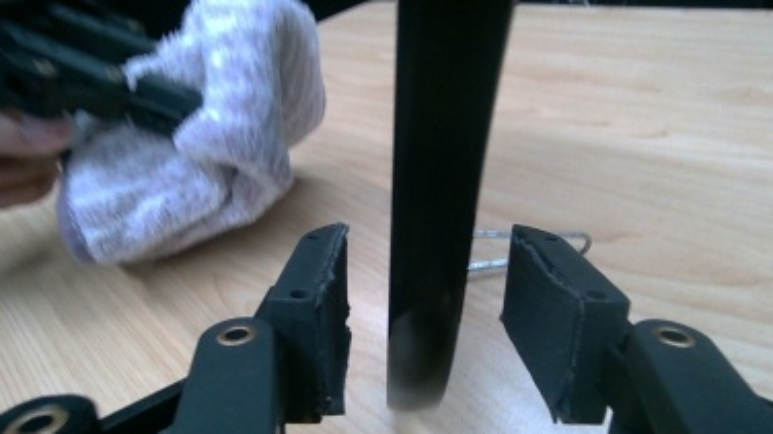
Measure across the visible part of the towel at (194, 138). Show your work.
True size ≈ 15.4 cm
Edge pixels: (72, 253), (315, 25)
Size in the image = sqrt((315 - 72)^2 + (253 - 25)^2) = 333 px
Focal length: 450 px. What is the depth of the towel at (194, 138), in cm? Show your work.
Distance = focal length * true size / size in the image = 450 * 15.4 / 333 = 20.8 cm
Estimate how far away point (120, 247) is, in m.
0.202
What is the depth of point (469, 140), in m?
0.076
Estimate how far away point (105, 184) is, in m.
0.196
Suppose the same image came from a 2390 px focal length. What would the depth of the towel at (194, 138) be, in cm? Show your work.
Distance = focal length * true size / size in the image = 2390 * 15.4 / 333 = 110.5 cm
